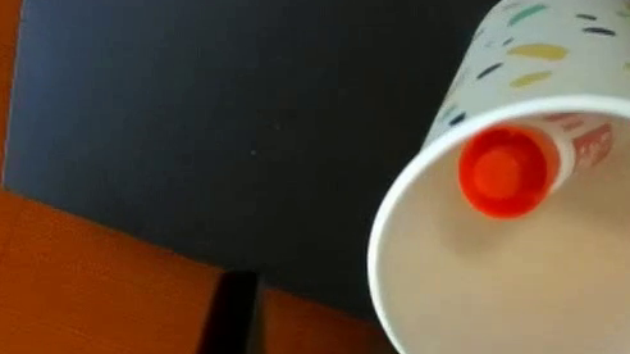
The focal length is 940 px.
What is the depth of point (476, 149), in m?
0.19
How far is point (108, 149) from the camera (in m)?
0.34
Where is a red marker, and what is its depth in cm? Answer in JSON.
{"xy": [523, 157], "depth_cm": 18.2}
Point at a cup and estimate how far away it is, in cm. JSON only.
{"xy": [574, 313], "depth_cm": 24.5}
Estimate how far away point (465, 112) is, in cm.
19.9
